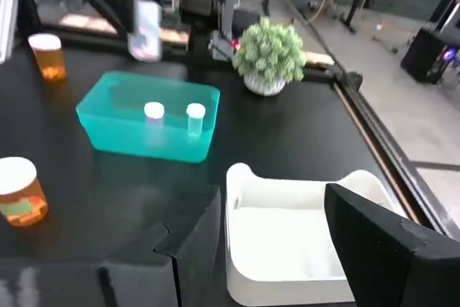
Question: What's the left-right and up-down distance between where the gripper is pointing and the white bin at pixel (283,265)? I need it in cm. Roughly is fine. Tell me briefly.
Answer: It needs 2 cm right and 17 cm down.

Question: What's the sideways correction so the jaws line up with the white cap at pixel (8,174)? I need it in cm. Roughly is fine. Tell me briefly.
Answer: That's 26 cm left.

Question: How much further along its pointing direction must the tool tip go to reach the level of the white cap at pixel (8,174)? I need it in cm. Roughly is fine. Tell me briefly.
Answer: Roughly 15 cm.

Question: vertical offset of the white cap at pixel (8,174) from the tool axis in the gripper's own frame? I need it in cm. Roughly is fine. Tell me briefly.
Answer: Go 6 cm down.

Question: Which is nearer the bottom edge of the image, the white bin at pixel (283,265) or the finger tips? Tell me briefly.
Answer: The white bin at pixel (283,265) is nearer the bottom of the image than the finger tips.

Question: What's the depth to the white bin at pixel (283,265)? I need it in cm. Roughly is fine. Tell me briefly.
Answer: It's 31 cm away.

